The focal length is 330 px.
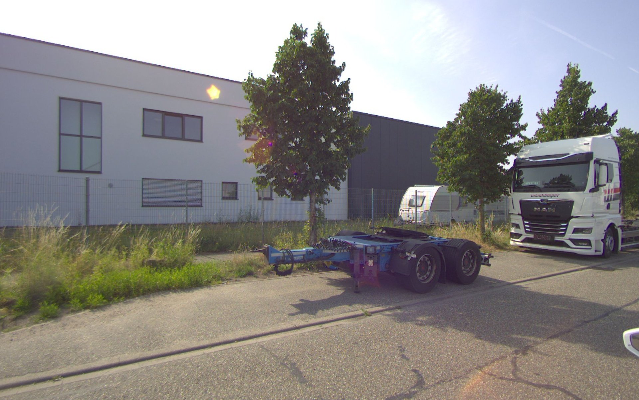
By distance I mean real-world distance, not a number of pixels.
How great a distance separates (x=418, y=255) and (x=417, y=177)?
2520 cm

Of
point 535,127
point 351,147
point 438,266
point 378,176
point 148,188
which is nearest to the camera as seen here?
point 438,266

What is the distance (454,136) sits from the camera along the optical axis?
12.0 metres

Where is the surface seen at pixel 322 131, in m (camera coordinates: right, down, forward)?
(0.02, -1.65, 7.96)

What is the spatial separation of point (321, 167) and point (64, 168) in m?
17.5

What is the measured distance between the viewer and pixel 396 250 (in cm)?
595

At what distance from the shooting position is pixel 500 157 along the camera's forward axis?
11.6 metres

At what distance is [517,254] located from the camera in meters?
10.3

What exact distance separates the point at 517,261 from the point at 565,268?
3.76 feet

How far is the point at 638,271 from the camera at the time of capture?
7894mm

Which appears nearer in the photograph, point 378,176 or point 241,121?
point 241,121

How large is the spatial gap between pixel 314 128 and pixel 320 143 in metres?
0.99

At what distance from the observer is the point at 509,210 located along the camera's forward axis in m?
11.4

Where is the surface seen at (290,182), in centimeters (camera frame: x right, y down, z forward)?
(-87, -52, 893)

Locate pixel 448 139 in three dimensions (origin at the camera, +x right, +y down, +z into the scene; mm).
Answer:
(4969, -2378, 12846)

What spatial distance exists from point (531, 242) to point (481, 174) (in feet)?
9.08

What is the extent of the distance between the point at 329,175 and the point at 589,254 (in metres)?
8.84

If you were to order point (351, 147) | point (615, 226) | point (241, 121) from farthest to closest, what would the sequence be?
point (615, 226) > point (351, 147) > point (241, 121)

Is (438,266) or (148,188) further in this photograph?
(148,188)

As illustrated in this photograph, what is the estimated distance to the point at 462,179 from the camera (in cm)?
1180

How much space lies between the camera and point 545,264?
29.4 feet

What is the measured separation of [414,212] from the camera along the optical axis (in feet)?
61.5

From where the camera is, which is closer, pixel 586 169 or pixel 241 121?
pixel 241 121
